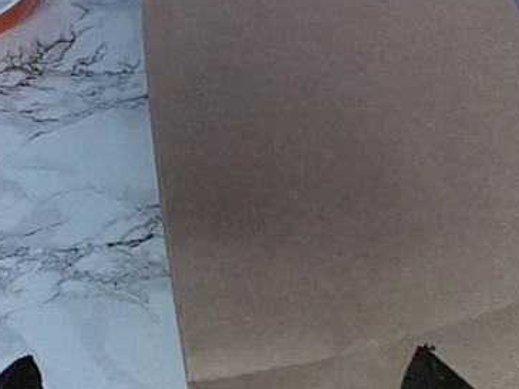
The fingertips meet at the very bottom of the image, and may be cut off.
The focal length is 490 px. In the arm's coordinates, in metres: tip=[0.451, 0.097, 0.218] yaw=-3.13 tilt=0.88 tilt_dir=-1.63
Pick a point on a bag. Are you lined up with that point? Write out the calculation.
Bag: at (383, 182)
Spot straight below the gripper: (202, 368)
Gap right in the image ≈ 0.082 m
Gap up in the image ≈ 0.078 m
Image right, in the arm's axes = (cos(yaw), sin(yaw)) = (cos(-3.13), sin(-3.13)) = (-1.000, -0.012)
Image up, in the arm's axes = (-sin(yaw), cos(yaw)) = (0.012, -1.000)
Move = gap right × image right + gap up × image up = 0.082 × (-1.000, -0.012) + 0.078 × (0.012, -1.000) = (-0.081, -0.079) m
Target = tip + move = (0.451, 0.097) + (-0.081, -0.079) = (0.370, 0.018) m
Length of the move = √((-0.081)² + (-0.079)²) = 0.113 m
Lined up (within 0.02 m)? 0.113 ≥ 0.02, so no
